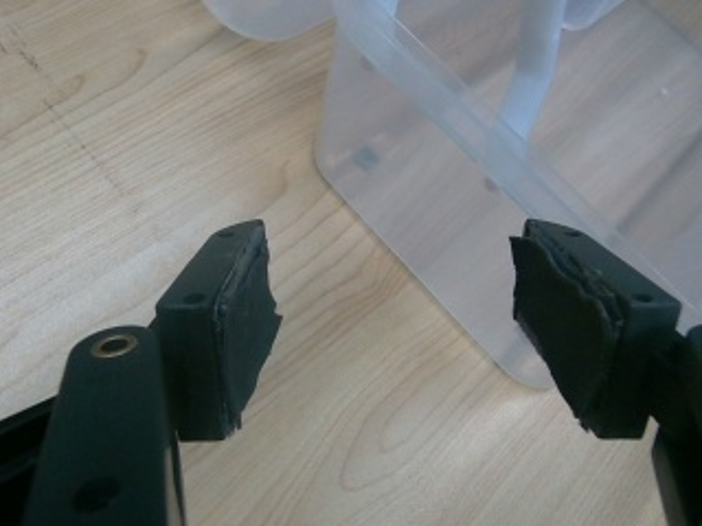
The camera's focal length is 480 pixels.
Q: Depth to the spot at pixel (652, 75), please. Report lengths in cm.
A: 32.4 centimetres
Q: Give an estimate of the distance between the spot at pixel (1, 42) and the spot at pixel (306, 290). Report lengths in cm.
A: 19.1 centimetres
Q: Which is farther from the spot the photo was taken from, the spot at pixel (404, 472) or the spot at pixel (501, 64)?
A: the spot at pixel (501, 64)
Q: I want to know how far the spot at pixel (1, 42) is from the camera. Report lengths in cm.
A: 22.9 centimetres
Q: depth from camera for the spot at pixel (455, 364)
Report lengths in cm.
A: 21.4 centimetres
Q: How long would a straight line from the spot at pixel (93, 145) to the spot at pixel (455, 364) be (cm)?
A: 19.4 centimetres
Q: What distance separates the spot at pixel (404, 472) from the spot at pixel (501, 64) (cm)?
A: 24.5 centimetres
